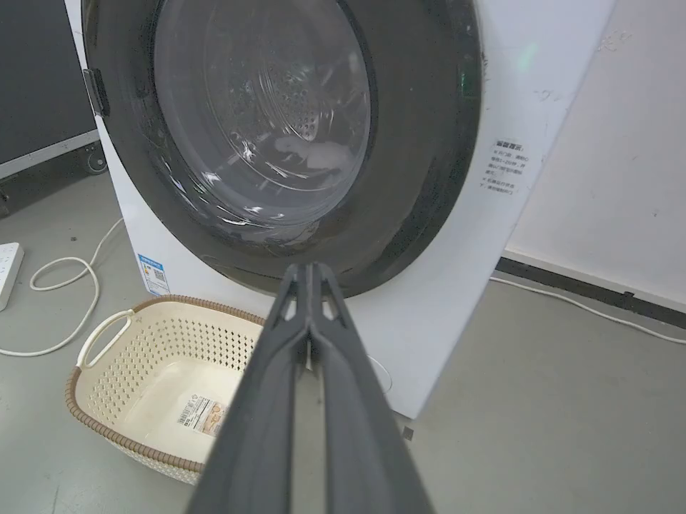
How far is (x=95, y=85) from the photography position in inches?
16.60

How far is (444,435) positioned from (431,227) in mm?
453

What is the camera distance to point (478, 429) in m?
0.641

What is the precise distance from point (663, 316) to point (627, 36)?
2.096 feet

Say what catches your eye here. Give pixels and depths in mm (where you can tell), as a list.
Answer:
- door (417, 143): 305 mm
- cable (616, 320)

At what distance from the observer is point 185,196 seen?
0.479 meters

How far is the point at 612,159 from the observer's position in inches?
30.30

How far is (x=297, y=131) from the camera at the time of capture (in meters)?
0.428

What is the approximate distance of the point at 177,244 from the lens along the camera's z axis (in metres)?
0.593

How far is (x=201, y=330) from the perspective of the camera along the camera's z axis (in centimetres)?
60.8

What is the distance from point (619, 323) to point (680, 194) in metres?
0.315

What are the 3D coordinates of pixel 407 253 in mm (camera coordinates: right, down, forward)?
(62, -4, 358)

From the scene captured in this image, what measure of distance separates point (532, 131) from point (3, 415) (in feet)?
2.826

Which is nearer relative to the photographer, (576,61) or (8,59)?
(576,61)

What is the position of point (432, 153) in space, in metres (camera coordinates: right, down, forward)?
(0.073, -0.086, 0.301)

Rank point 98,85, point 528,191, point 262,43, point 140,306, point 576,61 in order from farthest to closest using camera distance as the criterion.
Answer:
1. point 140,306
2. point 98,85
3. point 262,43
4. point 528,191
5. point 576,61

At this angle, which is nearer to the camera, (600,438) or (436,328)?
(436,328)

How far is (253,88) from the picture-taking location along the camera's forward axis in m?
0.421
